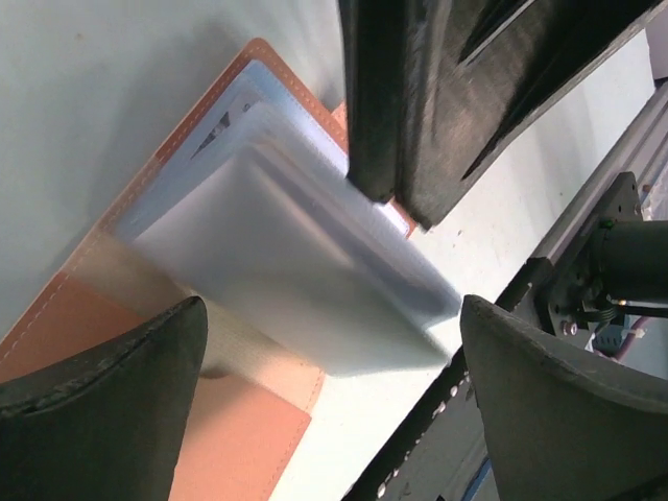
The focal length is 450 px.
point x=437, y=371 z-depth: 23.9 centimeters
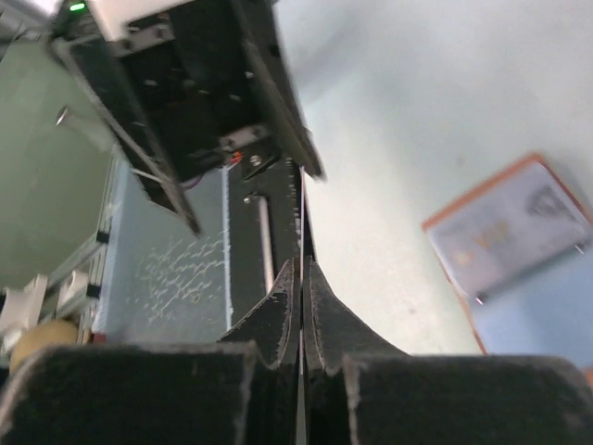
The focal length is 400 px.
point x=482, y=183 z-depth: 31.9 centimeters
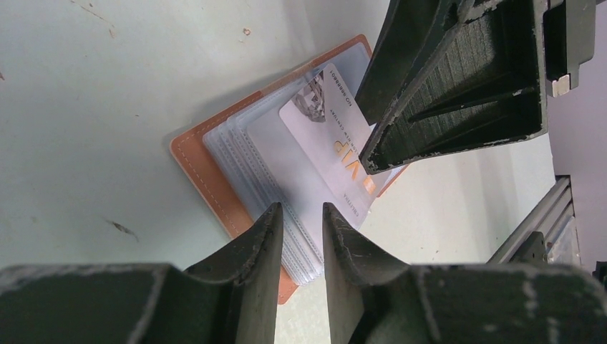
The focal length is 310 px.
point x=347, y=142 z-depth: 18.1 centimeters
